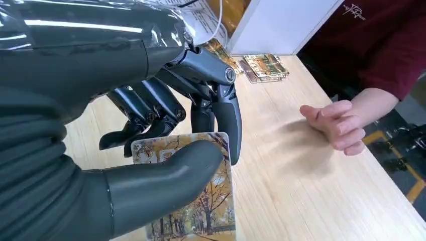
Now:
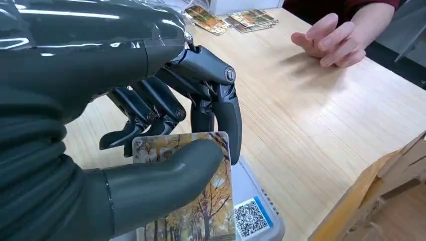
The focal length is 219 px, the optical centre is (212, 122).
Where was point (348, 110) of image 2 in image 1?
[326, 199]
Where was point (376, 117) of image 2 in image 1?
[348, 211]
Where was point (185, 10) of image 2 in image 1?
[202, 43]
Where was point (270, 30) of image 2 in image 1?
[278, 84]
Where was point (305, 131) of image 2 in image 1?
[283, 223]
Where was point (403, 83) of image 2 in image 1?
[380, 171]
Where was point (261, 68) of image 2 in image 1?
[261, 133]
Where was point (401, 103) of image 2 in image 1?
[373, 196]
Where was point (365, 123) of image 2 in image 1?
[338, 218]
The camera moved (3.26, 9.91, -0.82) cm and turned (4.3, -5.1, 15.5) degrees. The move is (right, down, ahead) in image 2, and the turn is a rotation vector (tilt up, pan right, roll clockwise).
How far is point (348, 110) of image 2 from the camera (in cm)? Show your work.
Match in image 1: (326, 199)
Lens distortion: small
Corrected for the turn = (326, 199) rotated by (-4.3, 5.1, -15.5) degrees = (376, 184)
Disparity in y = 184 − 110 = 74 px
Pixels from centre = 184 − 122 = 62 px
Depth = (focal length × move down − pixels from centre × move ahead) / disparity = (219 × 9.91 − 62 × (-0.82)) / 74 = (2170.29 − (-50.84)) / 74 = 2221.13 / 74 = 30.0 cm
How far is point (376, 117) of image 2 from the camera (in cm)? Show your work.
Match in image 1: (348, 211)
Lens distortion: small
Corrected for the turn = (348, 211) rotated by (-4.3, 5.1, -15.5) degrees = (405, 191)
Disparity in y = 191 − 117 = 74 px
Pixels from centre = 191 − 122 = 69 px
Depth = (focal length × move down − pixels from centre × move ahead) / disparity = (219 × 9.91 − 69 × (-0.82)) / 74 = (2170.29 − (-56.58)) / 74 = 2226.87 / 74 = 30.1 cm
